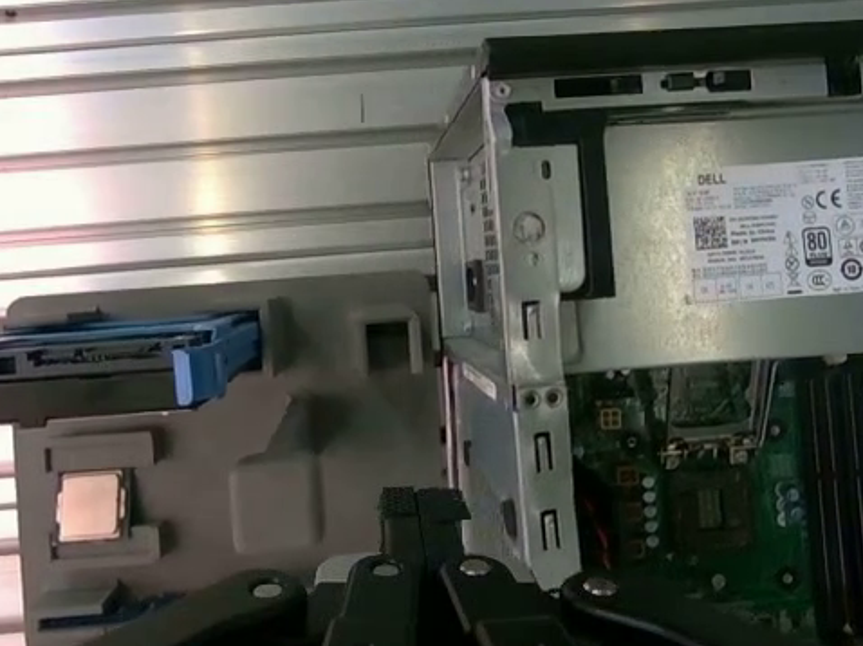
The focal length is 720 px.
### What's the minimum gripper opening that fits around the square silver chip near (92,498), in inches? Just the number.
1.3

